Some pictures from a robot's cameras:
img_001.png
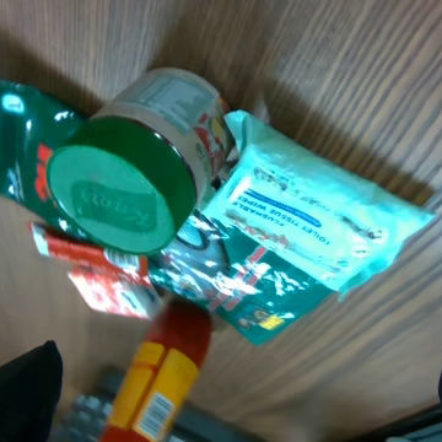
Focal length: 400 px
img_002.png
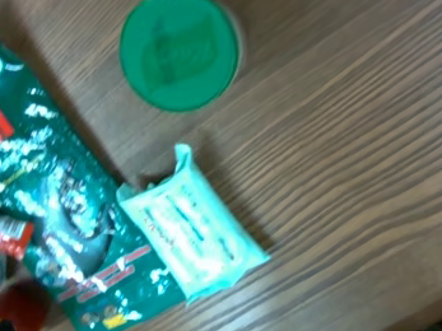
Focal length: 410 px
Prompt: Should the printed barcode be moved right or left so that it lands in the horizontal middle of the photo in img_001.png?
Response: right

